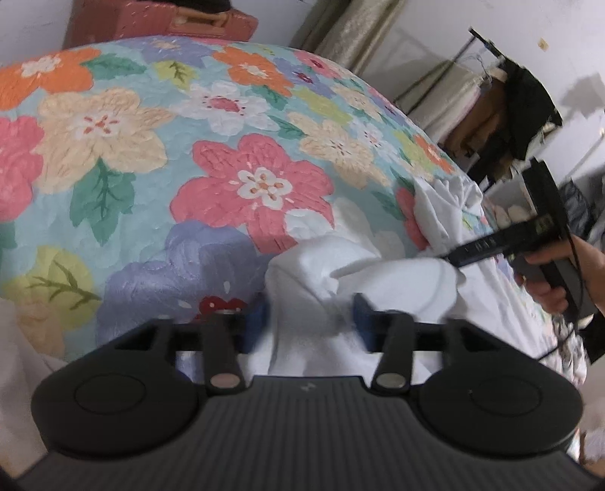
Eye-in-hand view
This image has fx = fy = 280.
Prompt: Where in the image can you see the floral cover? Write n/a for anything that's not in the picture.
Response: column 151, row 150

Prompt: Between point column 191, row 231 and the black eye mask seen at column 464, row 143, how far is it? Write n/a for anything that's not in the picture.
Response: n/a

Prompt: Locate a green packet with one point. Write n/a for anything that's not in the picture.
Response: n/a

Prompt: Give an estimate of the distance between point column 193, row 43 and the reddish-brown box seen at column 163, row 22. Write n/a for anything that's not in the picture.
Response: 0.099 metres

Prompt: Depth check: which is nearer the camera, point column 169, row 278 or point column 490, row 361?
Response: point column 490, row 361

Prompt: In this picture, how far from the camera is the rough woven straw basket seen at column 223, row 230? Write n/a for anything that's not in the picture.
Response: n/a

